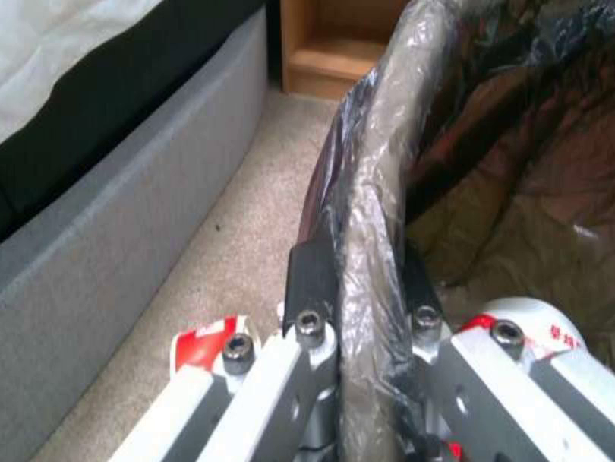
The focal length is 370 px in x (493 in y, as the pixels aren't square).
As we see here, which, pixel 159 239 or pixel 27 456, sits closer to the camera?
pixel 27 456

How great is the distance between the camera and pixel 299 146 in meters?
0.801

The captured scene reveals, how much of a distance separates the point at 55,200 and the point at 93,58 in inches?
4.54

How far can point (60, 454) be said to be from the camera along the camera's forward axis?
40.9 centimetres

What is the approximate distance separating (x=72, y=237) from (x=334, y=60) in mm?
781

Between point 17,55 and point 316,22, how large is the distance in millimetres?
949

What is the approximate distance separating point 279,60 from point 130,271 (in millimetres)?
702

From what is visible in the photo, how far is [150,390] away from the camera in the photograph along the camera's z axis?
0.456 meters

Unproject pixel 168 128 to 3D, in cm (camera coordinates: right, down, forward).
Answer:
(-18.5, -10.2, 49.5)

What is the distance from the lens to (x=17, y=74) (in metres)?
0.286

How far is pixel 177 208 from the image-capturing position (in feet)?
1.776

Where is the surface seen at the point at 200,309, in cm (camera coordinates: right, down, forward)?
(-15.2, 8.4, 53.2)

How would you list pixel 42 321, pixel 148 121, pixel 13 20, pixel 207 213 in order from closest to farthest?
1. pixel 13 20
2. pixel 42 321
3. pixel 148 121
4. pixel 207 213

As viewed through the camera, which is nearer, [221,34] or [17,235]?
[17,235]

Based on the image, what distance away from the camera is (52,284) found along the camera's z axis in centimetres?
36.7

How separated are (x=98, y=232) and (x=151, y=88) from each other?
0.510 feet

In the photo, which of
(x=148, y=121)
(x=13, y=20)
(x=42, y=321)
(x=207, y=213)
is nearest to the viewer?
(x=13, y=20)

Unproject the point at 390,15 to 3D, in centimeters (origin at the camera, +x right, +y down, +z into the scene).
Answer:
(25.4, -49.3, 111.3)

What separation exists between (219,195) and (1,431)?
397 millimetres

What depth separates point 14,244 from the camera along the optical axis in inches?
13.47

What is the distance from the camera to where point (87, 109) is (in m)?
0.387

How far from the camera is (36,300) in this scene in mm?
355

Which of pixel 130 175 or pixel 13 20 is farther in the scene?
pixel 130 175
